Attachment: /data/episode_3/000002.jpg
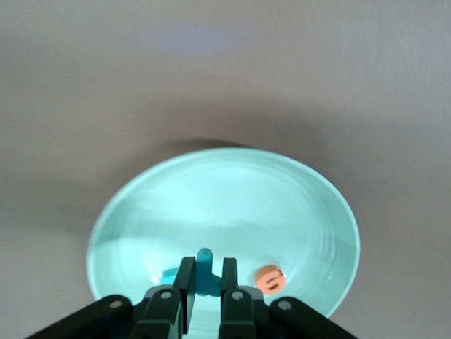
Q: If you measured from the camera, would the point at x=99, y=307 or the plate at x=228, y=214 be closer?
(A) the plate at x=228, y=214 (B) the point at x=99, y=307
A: B
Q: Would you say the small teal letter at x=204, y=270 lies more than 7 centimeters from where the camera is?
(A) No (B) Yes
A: B
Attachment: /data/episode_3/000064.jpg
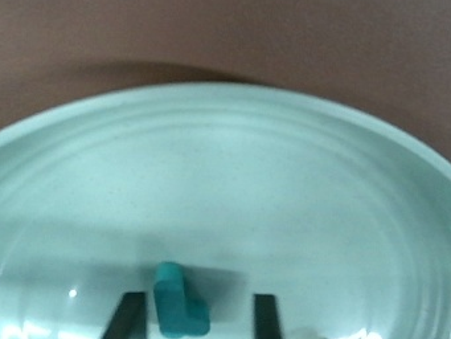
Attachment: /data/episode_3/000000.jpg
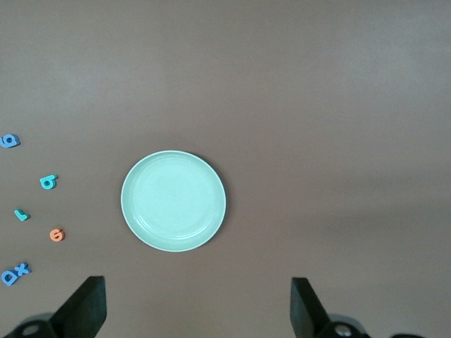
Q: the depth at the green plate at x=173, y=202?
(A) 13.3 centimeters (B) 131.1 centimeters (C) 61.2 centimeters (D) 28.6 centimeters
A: C
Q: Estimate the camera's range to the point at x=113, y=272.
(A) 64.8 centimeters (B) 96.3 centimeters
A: A
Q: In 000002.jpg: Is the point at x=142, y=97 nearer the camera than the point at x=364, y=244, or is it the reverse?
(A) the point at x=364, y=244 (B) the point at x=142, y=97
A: B
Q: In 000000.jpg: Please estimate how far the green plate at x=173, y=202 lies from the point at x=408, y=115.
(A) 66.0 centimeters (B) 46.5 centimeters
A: B
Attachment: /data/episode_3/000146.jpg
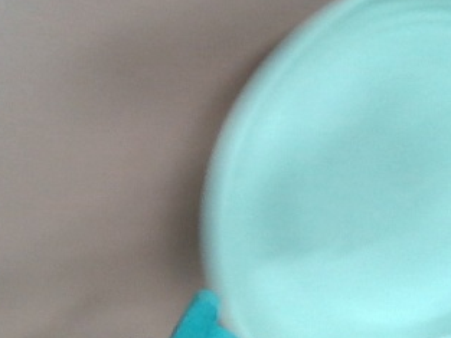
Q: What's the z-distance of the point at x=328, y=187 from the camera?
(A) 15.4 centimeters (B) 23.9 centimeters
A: B
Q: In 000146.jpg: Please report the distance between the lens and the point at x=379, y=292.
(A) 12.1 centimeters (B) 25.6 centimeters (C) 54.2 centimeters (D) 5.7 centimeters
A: B
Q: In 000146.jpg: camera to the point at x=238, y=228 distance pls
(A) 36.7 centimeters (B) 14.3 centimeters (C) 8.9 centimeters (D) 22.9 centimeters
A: D
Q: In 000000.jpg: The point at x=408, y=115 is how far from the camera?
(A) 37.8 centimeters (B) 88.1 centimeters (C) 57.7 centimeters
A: C
